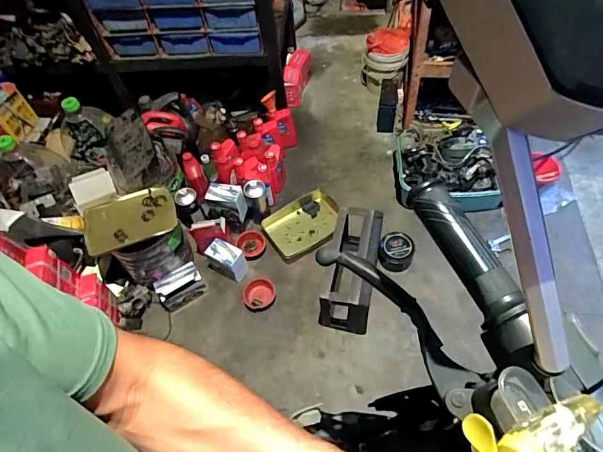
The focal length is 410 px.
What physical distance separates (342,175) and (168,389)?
1586 mm

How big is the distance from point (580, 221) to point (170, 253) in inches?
64.70

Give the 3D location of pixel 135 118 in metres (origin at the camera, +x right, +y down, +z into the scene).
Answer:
(-0.586, -0.381, 1.445)

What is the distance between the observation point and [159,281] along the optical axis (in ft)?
4.956

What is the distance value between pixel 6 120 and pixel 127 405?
1.997 m

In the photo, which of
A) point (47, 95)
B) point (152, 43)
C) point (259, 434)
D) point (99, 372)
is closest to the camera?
point (99, 372)

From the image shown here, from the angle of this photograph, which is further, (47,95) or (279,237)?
(47,95)

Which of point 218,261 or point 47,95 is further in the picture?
point 47,95

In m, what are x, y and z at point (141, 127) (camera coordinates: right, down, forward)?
(-0.566, -0.347, 1.445)

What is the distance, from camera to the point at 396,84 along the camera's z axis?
6.739ft

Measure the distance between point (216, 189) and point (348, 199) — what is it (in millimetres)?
623

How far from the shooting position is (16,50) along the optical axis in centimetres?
176.2

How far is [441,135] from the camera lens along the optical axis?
1.721m

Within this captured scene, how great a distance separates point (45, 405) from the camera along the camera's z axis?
0.248m

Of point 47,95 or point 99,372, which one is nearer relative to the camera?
point 99,372

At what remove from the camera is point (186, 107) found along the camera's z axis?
199.7 centimetres

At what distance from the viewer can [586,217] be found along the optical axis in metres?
1.688

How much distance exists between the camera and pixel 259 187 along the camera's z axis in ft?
5.332

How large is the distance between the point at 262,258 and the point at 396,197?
2.148 feet

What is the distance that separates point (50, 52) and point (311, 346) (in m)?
1.641

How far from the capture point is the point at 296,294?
1.560 meters

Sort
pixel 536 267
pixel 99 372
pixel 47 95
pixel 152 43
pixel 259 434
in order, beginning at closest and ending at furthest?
pixel 536 267 → pixel 99 372 → pixel 259 434 → pixel 152 43 → pixel 47 95

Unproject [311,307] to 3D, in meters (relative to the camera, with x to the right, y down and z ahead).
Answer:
(0.035, 0.302, 1.511)
